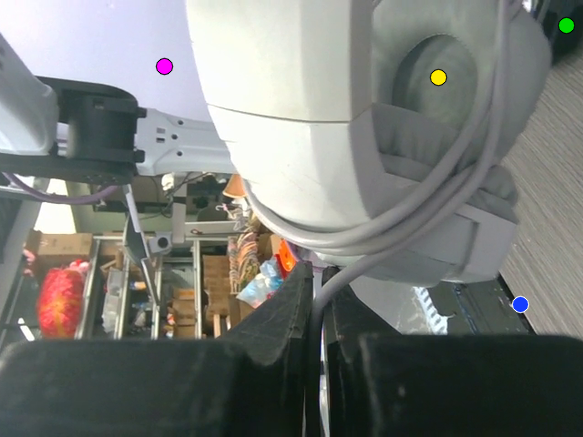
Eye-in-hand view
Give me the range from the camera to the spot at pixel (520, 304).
34.8 cm
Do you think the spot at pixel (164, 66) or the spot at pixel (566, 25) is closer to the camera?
the spot at pixel (566, 25)
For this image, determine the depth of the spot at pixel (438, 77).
19.1 cm
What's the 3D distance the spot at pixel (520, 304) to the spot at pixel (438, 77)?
25.9 cm
